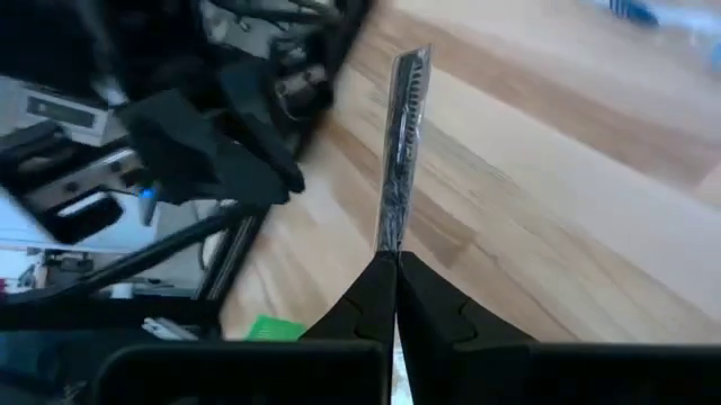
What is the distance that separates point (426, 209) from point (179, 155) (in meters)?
0.206

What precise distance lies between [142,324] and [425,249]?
46.8 cm

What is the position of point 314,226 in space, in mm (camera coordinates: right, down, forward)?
(-56, 27, 449)

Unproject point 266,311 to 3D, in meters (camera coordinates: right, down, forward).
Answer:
(-0.129, 0.146, 0.500)

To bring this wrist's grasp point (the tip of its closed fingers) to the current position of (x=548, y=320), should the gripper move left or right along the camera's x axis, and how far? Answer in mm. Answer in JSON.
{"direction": "right", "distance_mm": 109}

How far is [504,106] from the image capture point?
283 mm

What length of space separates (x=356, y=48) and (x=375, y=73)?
0.204 ft

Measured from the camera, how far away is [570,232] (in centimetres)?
23.2

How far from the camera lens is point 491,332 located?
0.200 ft

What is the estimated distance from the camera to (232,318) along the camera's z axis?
575 mm

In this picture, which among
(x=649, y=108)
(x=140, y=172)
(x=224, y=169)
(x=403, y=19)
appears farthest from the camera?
(x=403, y=19)

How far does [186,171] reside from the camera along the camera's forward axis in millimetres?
188

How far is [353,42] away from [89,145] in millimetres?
351

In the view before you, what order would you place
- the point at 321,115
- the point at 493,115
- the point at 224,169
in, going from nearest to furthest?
the point at 224,169, the point at 493,115, the point at 321,115

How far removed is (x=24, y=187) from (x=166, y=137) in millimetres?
64

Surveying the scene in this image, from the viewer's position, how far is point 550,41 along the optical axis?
264mm

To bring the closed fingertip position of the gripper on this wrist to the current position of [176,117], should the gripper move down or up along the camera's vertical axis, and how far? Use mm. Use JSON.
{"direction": "up", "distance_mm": 58}

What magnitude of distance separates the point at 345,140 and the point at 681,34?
0.302m

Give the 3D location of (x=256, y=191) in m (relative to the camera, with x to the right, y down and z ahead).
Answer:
(-0.047, -0.006, 0.165)

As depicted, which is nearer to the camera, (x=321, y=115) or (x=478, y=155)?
(x=478, y=155)

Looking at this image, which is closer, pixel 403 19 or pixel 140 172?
pixel 140 172

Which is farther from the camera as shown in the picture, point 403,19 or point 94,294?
point 94,294

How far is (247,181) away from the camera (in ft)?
0.538

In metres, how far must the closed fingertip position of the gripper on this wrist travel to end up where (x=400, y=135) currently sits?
0.039

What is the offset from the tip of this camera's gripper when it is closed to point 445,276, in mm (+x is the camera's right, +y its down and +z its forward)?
(58, 40, 186)

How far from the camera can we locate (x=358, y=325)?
2.47 inches

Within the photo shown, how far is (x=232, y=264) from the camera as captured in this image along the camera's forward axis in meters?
0.579
